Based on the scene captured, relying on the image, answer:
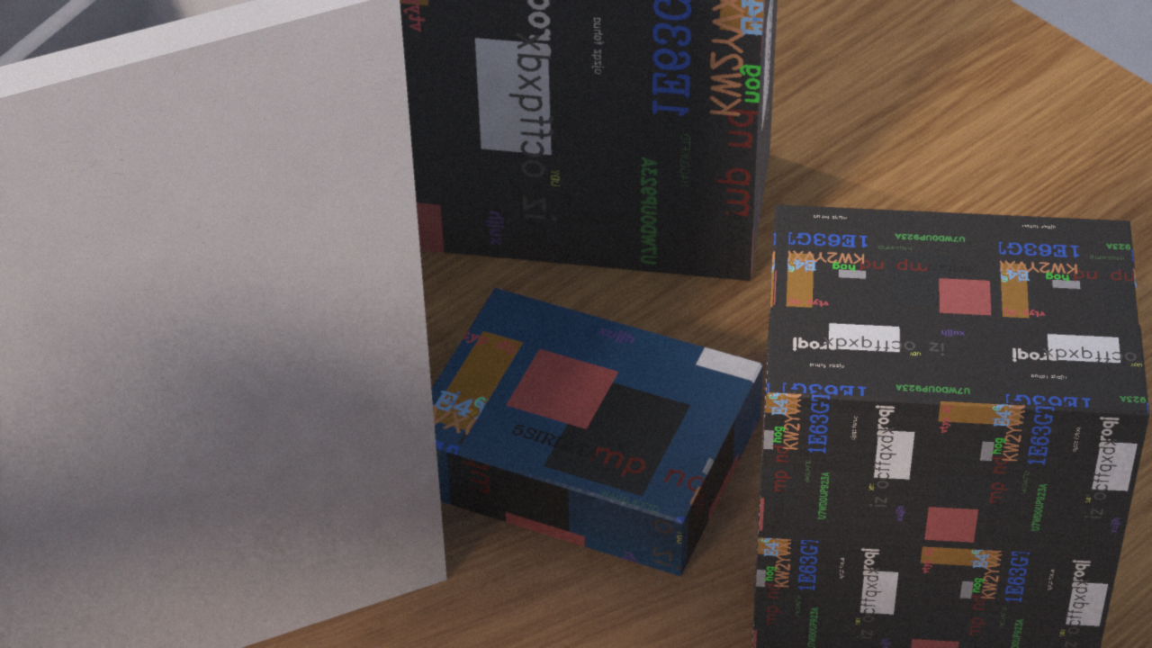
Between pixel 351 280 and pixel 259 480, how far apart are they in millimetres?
72

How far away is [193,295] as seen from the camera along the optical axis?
25.34 inches

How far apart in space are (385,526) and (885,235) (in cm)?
17.8

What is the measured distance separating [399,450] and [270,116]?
0.133 metres

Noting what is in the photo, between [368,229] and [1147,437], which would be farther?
[1147,437]

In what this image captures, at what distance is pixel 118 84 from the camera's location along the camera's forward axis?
590 mm

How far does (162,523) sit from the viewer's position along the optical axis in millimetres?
695

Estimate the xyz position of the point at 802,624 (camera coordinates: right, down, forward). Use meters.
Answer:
(0.060, 0.079, 0.670)

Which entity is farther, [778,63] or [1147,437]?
[778,63]

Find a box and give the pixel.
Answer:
(591, 428)

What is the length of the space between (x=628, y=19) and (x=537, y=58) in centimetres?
3.4

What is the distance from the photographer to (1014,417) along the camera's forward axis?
1.993 feet

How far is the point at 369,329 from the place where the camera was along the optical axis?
2.220 ft

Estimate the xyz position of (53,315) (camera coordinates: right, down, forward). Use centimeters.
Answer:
(-12.9, -0.2, 62.9)

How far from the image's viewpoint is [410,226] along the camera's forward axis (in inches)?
25.88

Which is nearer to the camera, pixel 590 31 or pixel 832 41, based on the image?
pixel 590 31

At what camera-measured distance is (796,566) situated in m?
0.654

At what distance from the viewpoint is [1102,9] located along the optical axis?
192.7 cm
